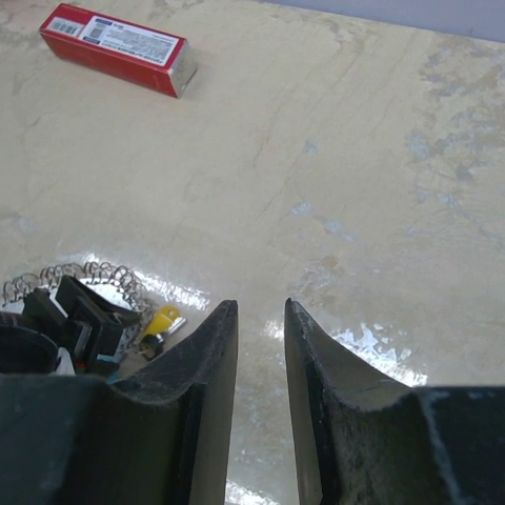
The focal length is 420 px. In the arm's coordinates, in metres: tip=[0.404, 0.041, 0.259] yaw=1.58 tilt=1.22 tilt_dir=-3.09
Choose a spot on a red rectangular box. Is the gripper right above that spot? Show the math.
Red rectangular box: pixel (141, 55)
Where the gripper would land: (297, 366)
Gap right in the picture ≈ -0.158 m
Gap up in the picture ≈ 0.329 m
Picture right, in the arm's axes = (cos(yaw), sin(yaw)) = (cos(1.58), sin(1.58)) = (-0.009, 1.000)
Picture up, in the arm's axes = (-sin(yaw), cos(yaw)) = (-1.000, -0.009)
Move = gap right × picture right + gap up × picture up = -0.158 × (-0.009, 1.000) + 0.329 × (-1.000, -0.009) = (-0.328, -0.161) m
Target = tip + move = (0.404, 0.041) + (-0.328, -0.161) = (0.076, -0.120) m
Distance to move = √((-0.328)² + (-0.161)²) = 0.365 m
Lined up (within 0.02 m)? 0.365 ≥ 0.02, so no
